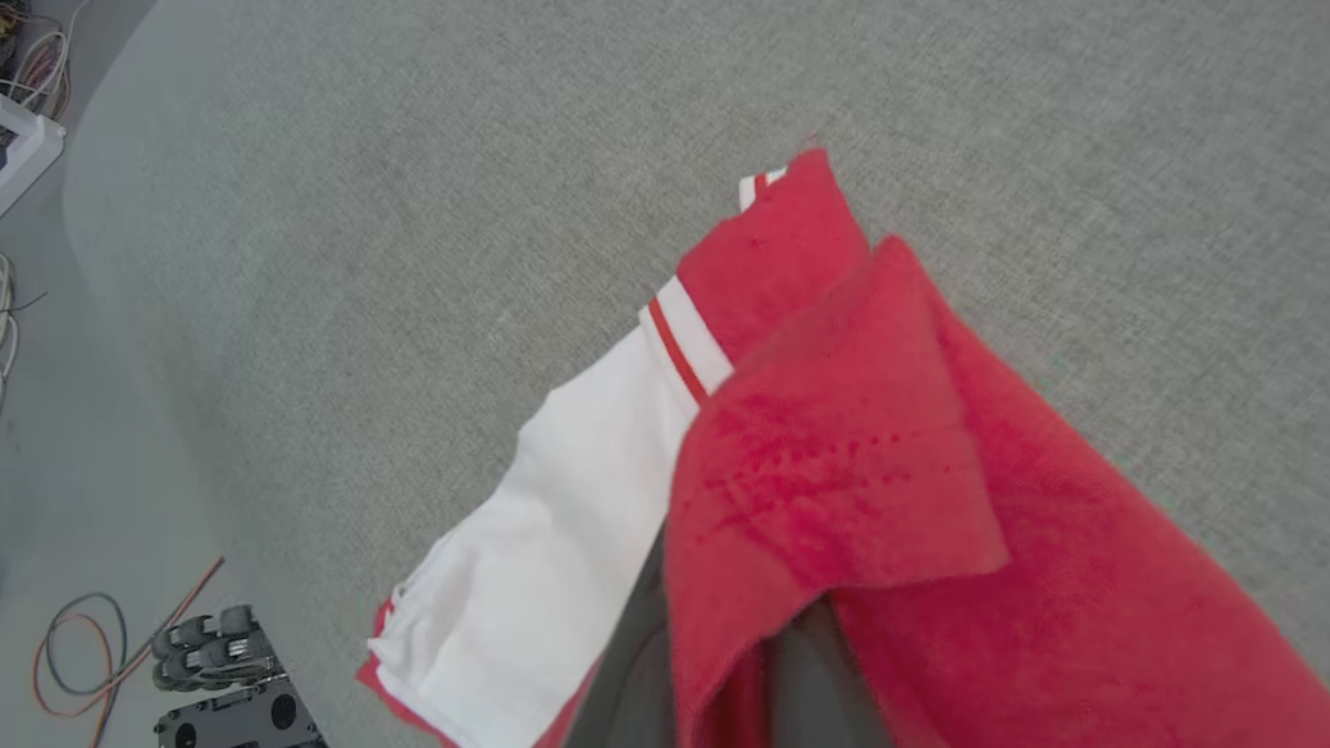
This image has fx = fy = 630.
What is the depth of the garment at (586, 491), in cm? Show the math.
Actual size: about 17.3 cm
Opposite edges: (438, 736), (782, 170)
Apparent size = sqrt((782 - 438)^2 + (736 - 170)^2) = 662 px
Distance = focal length * actual size / apparent size = 630 * 17.3 / 662 = 16.5 cm
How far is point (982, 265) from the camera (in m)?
0.159
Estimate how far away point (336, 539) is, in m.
0.229
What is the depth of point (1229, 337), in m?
0.138
